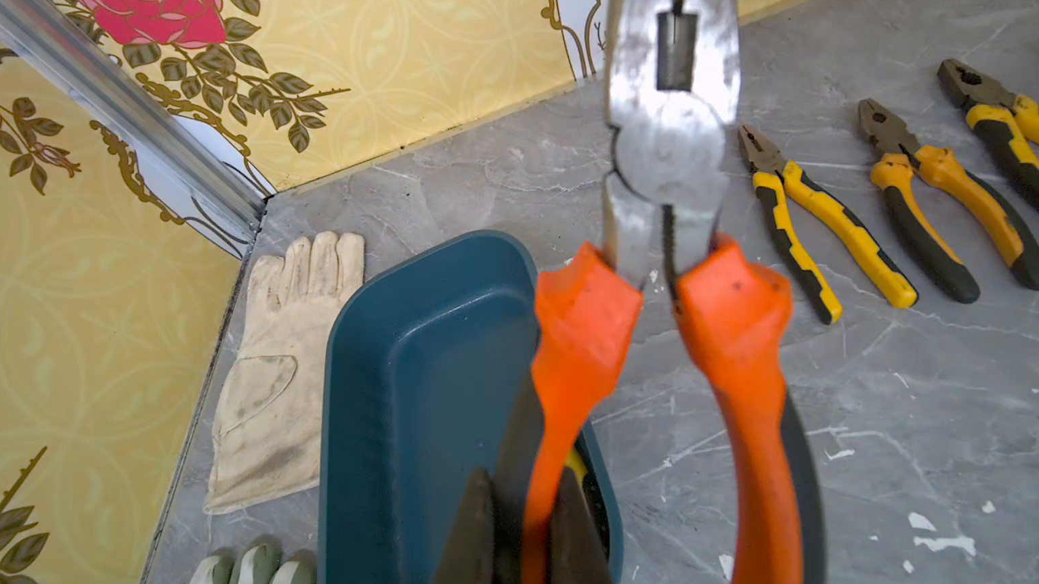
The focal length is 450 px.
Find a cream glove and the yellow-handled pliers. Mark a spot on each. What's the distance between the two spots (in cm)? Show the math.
Cream glove: pixel (301, 288), depth: about 46.8 cm
Yellow-handled pliers: pixel (779, 175), depth: about 35.0 cm
Offset in the image plane: about 43.4 cm
Depth offset = 46.8 - 35.0 = 11.8 cm
Straight-line distance = sqrt(offset in the image plane^2 + depth offset^2) = sqrt(43.4^2 + 11.8^2) = 45.0 cm
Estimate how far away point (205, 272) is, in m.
0.55
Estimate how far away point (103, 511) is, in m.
0.39
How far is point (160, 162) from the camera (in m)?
0.53
